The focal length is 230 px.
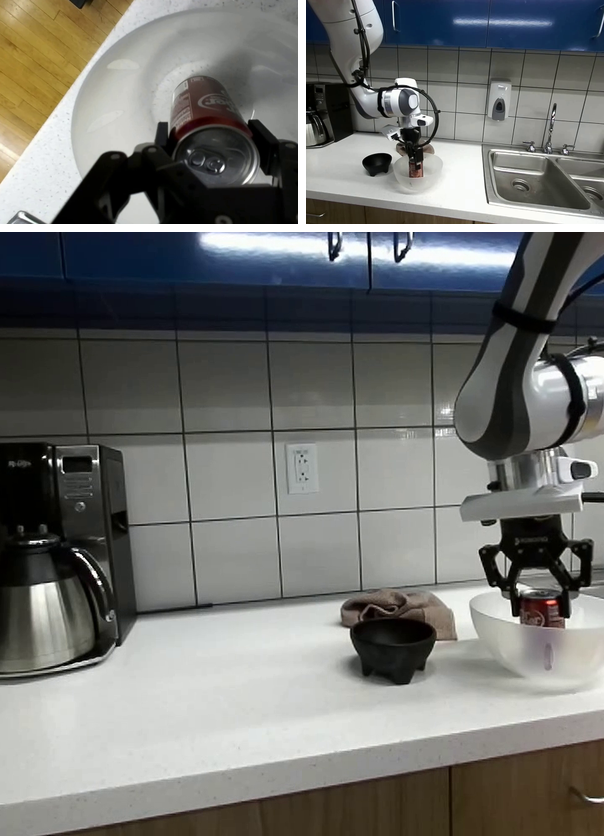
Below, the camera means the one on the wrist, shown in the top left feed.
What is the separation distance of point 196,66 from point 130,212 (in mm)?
210

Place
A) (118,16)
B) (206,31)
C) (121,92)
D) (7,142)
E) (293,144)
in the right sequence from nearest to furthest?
(293,144) → (206,31) → (121,92) → (118,16) → (7,142)

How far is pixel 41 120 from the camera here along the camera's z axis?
1.32 m

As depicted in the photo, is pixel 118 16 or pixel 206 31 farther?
pixel 118 16

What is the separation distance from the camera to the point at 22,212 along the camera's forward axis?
34.3 cm

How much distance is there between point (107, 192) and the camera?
96 mm

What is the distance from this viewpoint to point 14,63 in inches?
47.51

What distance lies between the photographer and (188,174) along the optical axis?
0.313 ft

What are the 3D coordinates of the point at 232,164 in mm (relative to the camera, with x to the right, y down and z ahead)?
(51, 32, 137)

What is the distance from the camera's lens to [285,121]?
8.38 inches

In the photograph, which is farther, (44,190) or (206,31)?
(44,190)

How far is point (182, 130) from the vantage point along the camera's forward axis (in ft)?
0.46

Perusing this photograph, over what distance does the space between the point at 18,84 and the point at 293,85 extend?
4.349 ft

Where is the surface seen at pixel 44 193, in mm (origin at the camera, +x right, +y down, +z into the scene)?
(-140, 110, 324)

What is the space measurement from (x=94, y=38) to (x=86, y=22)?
0.08m

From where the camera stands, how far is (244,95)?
226mm

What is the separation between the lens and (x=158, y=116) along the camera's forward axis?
250 mm

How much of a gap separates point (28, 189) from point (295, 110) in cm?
33.7

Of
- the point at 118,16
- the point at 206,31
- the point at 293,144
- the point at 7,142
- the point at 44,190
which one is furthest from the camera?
the point at 7,142

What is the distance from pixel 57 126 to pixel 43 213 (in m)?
0.15

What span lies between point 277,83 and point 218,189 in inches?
6.07

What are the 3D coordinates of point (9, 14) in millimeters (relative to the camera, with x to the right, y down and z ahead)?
(-637, -445, 1116)

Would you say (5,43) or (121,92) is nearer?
(121,92)
